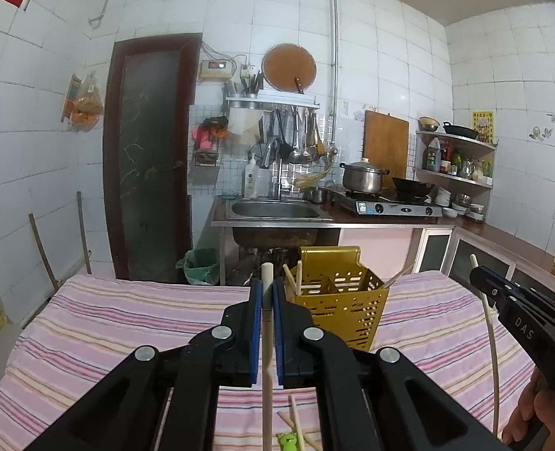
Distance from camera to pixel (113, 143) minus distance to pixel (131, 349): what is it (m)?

The gap is 1.03 m.

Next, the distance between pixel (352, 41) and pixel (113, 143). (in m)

Looks like 1.88 m.

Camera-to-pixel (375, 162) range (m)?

Around 1.69 m.

